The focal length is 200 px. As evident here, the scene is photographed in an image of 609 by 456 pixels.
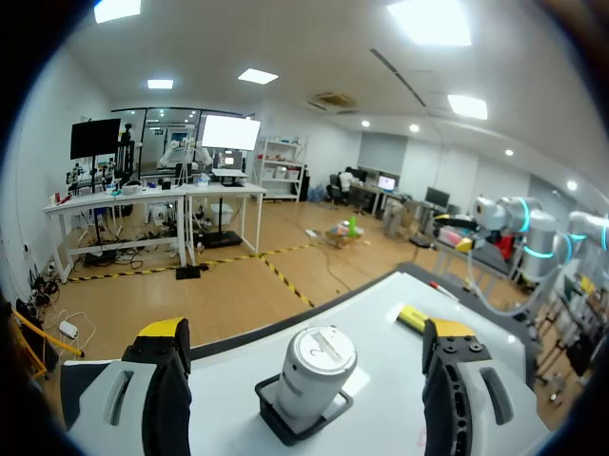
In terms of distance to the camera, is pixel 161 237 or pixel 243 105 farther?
pixel 243 105

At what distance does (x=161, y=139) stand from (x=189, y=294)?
472.3 cm

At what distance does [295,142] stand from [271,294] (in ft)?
13.771

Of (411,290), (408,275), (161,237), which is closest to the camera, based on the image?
(411,290)

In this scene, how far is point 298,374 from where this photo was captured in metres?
0.103

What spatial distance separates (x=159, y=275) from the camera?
145.0 centimetres

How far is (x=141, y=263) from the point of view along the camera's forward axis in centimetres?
150.6

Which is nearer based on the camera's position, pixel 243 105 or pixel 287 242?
pixel 287 242

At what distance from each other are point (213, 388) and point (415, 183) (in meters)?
5.272

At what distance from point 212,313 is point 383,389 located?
4.438 feet

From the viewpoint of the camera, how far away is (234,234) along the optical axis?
247.1 cm

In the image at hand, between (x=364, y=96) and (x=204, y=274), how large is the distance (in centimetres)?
384.4

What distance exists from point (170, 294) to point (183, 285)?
0.166 metres

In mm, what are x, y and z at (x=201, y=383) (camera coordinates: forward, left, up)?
(209, 162, -224)

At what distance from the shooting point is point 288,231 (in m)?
3.074

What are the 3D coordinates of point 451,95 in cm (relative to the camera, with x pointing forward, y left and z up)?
(180.0, -202.6, 198.9)

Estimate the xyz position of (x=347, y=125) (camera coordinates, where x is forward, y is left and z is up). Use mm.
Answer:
(5129, -1108, 3136)

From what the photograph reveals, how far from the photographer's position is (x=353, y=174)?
548.4 centimetres

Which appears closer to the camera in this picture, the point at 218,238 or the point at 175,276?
the point at 175,276

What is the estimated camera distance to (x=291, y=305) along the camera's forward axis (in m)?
1.562

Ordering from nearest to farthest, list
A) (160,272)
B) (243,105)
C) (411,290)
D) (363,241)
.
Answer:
(411,290)
(160,272)
(363,241)
(243,105)

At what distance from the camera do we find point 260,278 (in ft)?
5.960

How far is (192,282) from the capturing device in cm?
152.5
